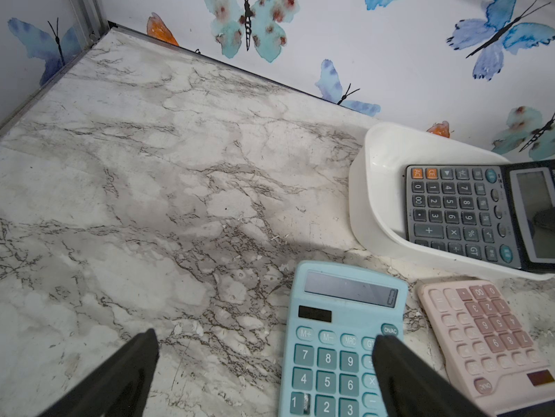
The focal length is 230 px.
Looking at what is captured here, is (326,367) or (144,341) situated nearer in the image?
(144,341)

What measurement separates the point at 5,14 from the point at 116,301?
0.38 m

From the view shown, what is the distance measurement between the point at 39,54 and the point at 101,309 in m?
0.39

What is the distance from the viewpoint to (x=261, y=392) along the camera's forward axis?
20.5 cm

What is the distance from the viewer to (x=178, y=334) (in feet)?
0.68

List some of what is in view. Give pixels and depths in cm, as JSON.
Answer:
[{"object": "pink calculator", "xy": [490, 343], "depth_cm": 26.7}, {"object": "teal calculator", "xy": [339, 346], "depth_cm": 21.9}]

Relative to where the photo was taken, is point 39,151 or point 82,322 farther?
point 39,151

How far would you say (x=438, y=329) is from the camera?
263mm

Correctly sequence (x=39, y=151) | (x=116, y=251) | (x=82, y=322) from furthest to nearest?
(x=39, y=151)
(x=116, y=251)
(x=82, y=322)

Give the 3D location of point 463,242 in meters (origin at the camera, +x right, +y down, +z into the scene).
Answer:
(0.228, 0.039, 0.301)

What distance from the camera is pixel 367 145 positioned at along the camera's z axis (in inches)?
11.46

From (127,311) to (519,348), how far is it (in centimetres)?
41.7

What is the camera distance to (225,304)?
230 mm

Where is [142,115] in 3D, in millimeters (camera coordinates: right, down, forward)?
(-186, -119, 311)

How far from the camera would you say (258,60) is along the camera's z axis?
0.42m

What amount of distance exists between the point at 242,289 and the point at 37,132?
0.977ft

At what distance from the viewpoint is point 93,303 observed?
7.90 inches

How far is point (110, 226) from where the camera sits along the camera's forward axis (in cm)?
23.5
